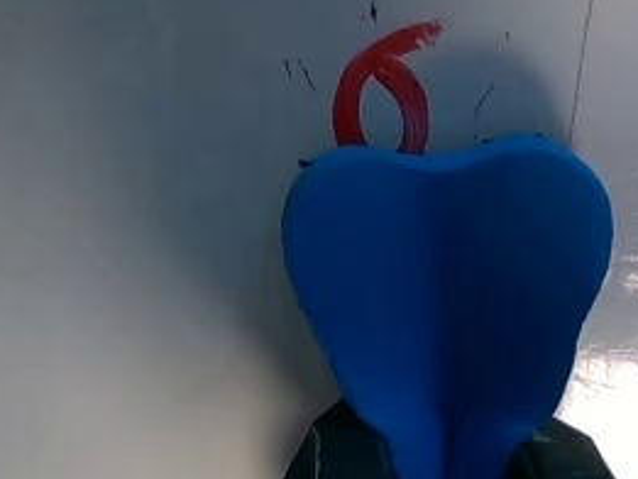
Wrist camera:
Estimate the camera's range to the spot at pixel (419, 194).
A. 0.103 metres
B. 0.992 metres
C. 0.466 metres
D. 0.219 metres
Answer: A
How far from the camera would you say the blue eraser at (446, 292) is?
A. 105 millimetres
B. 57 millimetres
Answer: A
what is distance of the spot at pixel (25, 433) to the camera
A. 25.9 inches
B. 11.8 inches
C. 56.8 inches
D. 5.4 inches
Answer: D
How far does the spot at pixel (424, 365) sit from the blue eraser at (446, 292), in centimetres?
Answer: 0.9 centimetres
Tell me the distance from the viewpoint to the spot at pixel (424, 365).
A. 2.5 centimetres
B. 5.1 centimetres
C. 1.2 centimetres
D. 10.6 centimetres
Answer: D
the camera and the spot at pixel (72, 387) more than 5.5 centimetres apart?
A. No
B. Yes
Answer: B
